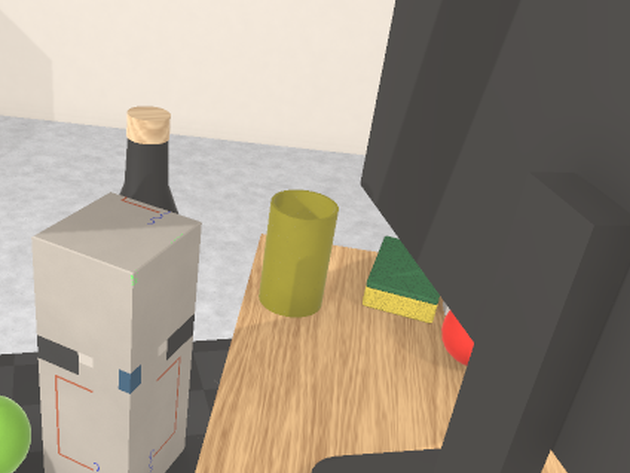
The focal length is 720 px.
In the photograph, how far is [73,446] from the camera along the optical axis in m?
0.466

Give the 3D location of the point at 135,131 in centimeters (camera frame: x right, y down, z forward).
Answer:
(-12.3, -7.2, 49.0)

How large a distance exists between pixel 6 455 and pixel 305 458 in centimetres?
21.6

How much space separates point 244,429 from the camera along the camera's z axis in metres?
0.567

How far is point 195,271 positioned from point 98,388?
0.308ft

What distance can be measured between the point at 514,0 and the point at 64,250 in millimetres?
290

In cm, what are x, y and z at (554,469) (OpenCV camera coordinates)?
(18.9, 18.4, 58.3)

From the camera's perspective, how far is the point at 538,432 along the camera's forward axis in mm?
372

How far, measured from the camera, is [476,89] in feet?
1.509

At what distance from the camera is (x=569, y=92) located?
37.2cm

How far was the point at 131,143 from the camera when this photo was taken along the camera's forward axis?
0.497 metres

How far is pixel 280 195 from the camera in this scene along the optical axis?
70.4cm

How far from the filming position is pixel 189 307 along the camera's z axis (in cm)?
46.8

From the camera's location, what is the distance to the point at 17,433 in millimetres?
470

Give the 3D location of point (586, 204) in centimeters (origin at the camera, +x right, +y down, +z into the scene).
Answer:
(12.1, -1.4, 33.2)
